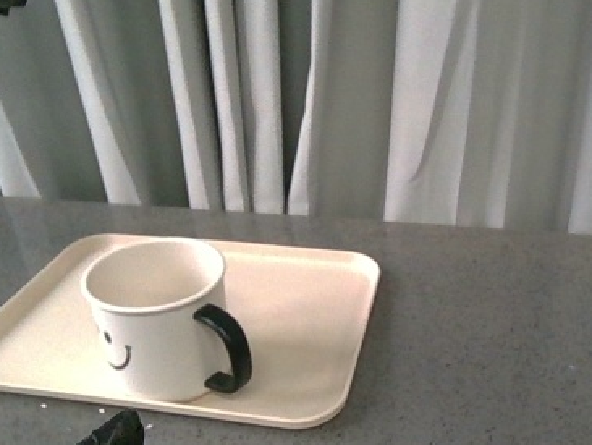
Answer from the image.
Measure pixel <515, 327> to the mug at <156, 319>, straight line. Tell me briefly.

Straight-line distance, pixel <515, 327> to the mug at <156, 319>: 285mm.

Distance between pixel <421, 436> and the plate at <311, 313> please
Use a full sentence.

The estimated distance from the plate at <311, 313> to pixel <421, 436> is 164mm.

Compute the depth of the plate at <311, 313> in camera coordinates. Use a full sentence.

The camera is separated from the plate at <311, 313> by 542mm.

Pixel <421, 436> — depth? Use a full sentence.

Relative to the camera, pixel <421, 436> sits at a depth of 408mm.

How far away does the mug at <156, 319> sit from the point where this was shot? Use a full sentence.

The distance between the lens and the mug at <156, 319> is 408mm.

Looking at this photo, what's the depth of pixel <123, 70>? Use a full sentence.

The distance between the lens and pixel <123, 70> is 711mm.

